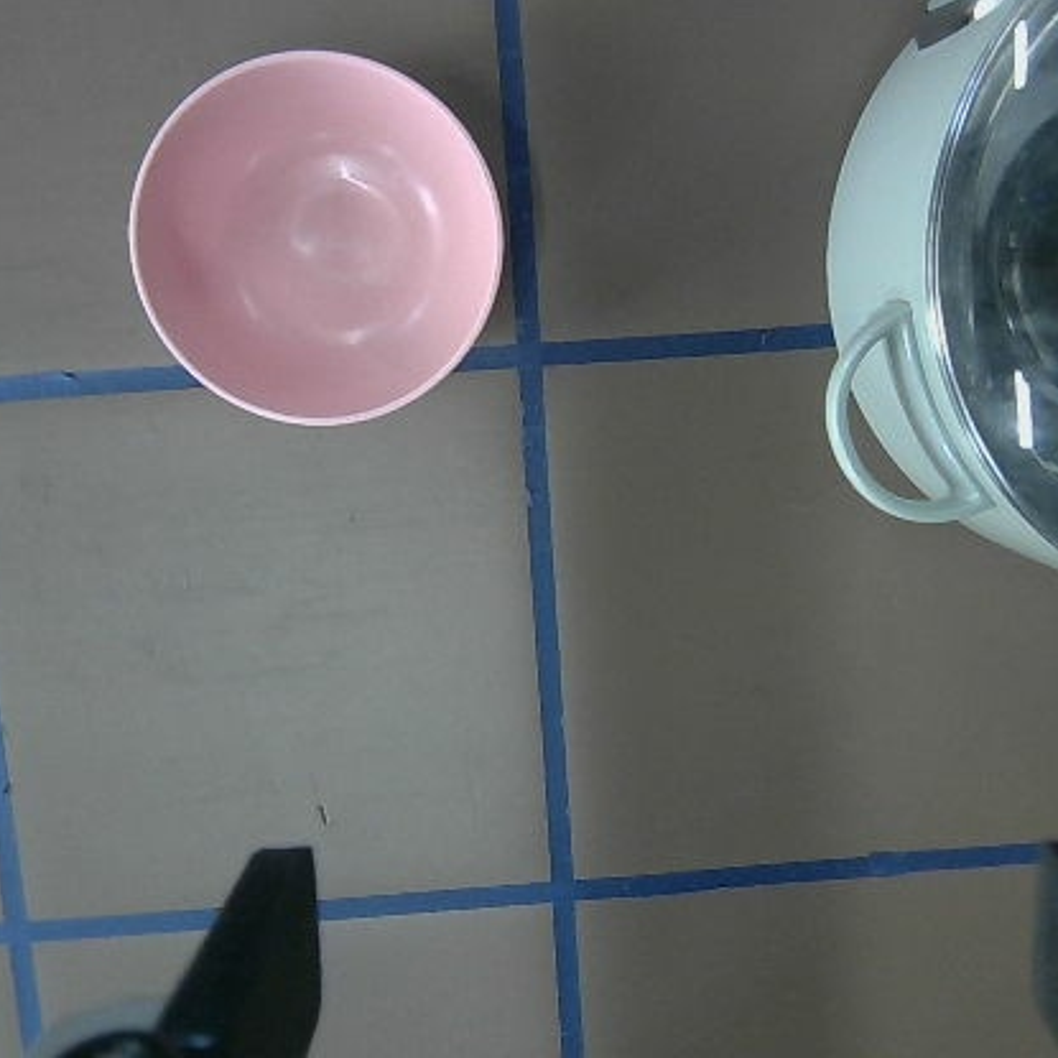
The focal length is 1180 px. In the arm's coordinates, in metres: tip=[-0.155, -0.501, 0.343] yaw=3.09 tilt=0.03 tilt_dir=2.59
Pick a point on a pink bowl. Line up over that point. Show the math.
Pink bowl: at (312, 210)
Spot straight below the gripper: (584, 488)
Gap right in the picture ≈ -0.108 m
Gap up in the picture ≈ 0.116 m
Picture right, in the arm's axes = (cos(yaw), sin(yaw)) = (cos(3.09), sin(3.09)) = (-0.999, 0.052)
Picture up, in the arm's axes = (-sin(yaw), cos(yaw)) = (-0.052, -0.999)
Move = gap right × picture right + gap up × picture up = -0.108 × (-0.999, 0.052) + 0.116 × (-0.052, -0.999) = (0.102, -0.121) m
New position = tip + move = (-0.155, -0.501) + (0.102, -0.121) = (-0.053, -0.622) m
Length of the move = √(0.102² + (-0.121)²) = 0.158 m
Lined up to begin with (within 0.02 m)? 0.158 ≥ 0.02, so no
